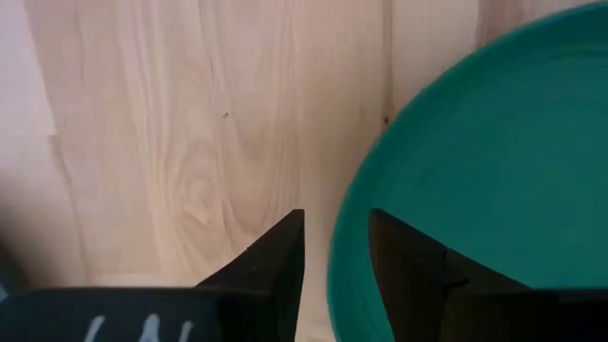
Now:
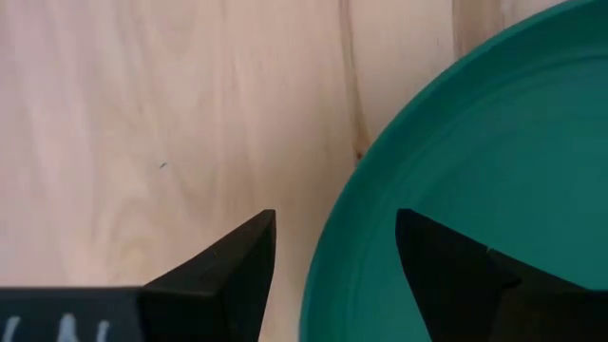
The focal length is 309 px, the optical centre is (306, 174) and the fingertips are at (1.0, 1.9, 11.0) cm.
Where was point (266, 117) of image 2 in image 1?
[313, 84]
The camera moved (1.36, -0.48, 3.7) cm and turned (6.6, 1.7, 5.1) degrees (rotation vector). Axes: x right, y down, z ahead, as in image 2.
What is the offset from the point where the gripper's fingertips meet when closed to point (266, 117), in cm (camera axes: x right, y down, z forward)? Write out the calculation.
Match in image 1: (313, 84)
Lens distortion: small
Without the rotation = (313, 84) rotated by (-6.6, -1.7, -5.1) degrees = (298, 122)
Shift in x = 298 − 266 = 32 px
Pixels from centre = 298 − 306 = -8 px
Depth = (focal length × move right − pixels from centre × move ahead) ÷ shift = (309 × 1.36 − (-8) × 3.7) ÷ 32 = (420.24 − (-29.6)) ÷ 32 = 449.84 ÷ 32 = 14.1 cm
Right of the camera = (x − centre x) × depth ÷ focal length = (266 − 306) × 14.1 ÷ 309 = -1.8 cm
Down from the camera = (y − centre y) × depth ÷ focal length = (117 − 174) × 14.1 ÷ 309 = -2.6 cm
Offset = (right, down, depth) − fingertips = (-1.8, -2.6, 14.1) − (1.0, 1.9, 11.0) = (-2.8, -4.5, 3.1) cm
Between the fingers? no
